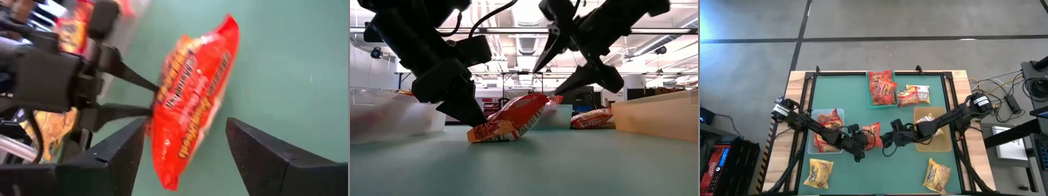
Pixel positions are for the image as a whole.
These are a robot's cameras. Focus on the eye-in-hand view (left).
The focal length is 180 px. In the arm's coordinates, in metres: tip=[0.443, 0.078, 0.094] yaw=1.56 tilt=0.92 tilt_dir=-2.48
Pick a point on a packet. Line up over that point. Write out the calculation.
Packet: at (196, 98)
Where the gripper would land: (241, 138)
Gap right in the image ~ -0.013 m
Gap up in the image ~ 0.031 m
Image right, in the arm's axes = (cos(yaw), sin(yaw)) = (cos(1.56), sin(1.56)) = (0.011, 1.000)
Image up, in the arm's axes = (-sin(yaw), cos(yaw)) = (-1.000, 0.011)
Move = gap right * image right + gap up * image up = -0.013 * (0.011, 1.000) + 0.031 * (-1.000, 0.011) = (-0.031, -0.013) m
Target = tip + move = (0.443, 0.078) + (-0.031, -0.013) = (0.412, 0.065) m
Length of the move = sqrt((-0.031)**2 + (-0.013)**2) = 0.034 m
Lined up already (within 0.02 m)? 0.034 >= 0.02, so no
